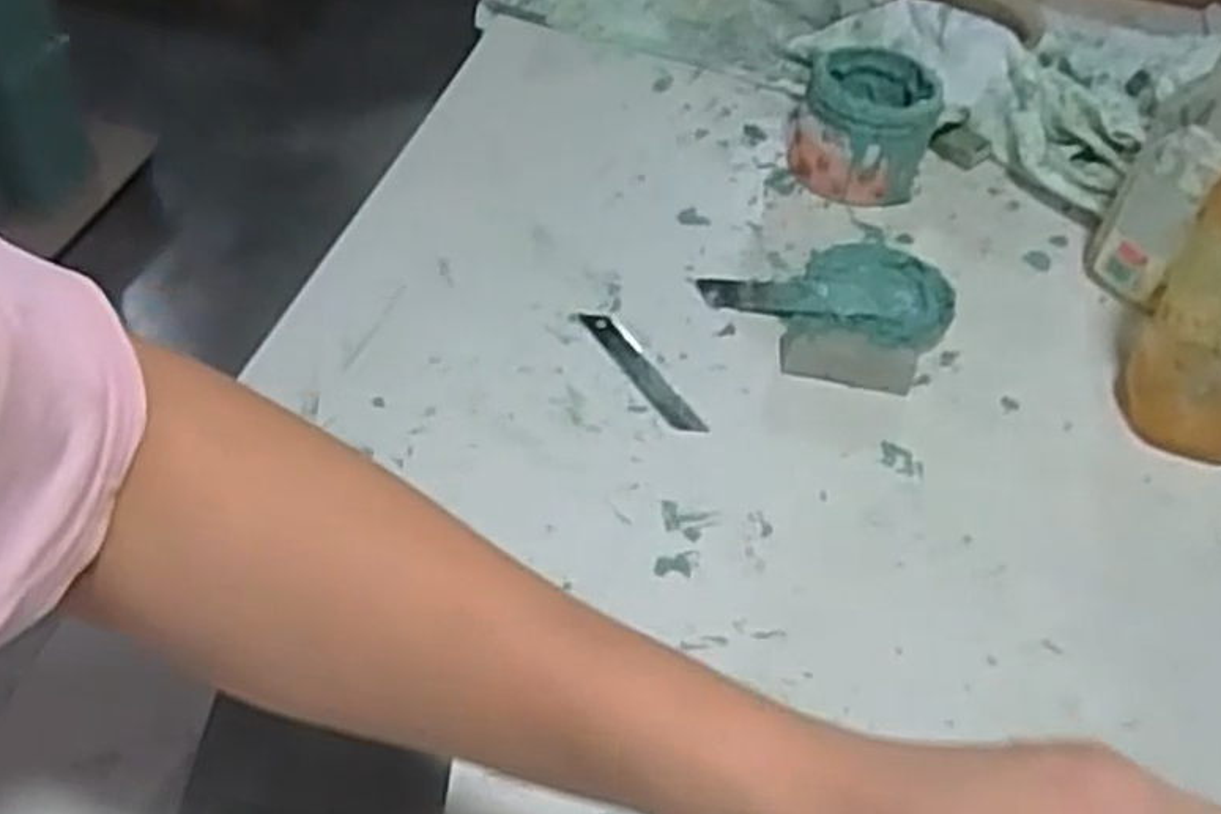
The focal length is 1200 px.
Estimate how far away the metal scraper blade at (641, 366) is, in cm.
66.7
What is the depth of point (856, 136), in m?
0.754
